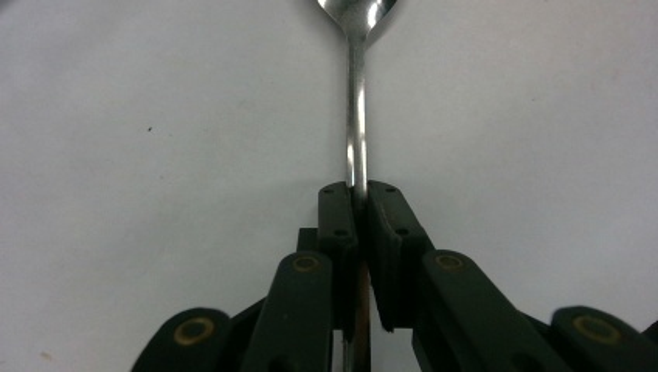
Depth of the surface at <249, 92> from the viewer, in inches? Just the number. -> 4.2
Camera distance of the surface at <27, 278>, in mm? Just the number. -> 108
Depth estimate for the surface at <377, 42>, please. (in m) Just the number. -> 0.108
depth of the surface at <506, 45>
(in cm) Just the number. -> 11.0
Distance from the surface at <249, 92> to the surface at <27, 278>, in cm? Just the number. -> 9.3
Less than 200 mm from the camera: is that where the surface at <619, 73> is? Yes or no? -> yes
